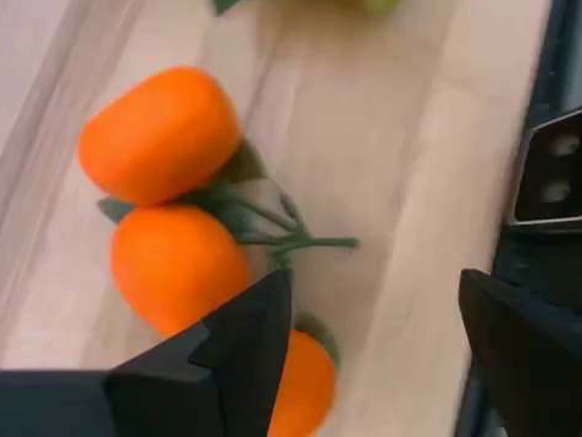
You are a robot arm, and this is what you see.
Which object has the greater depth, the leaf at (243, 169) or the orange fruit at (161, 137)? -> the leaf
How far should the jaws open to grab the orange fruit at (161, 137)? -> 41 millimeters
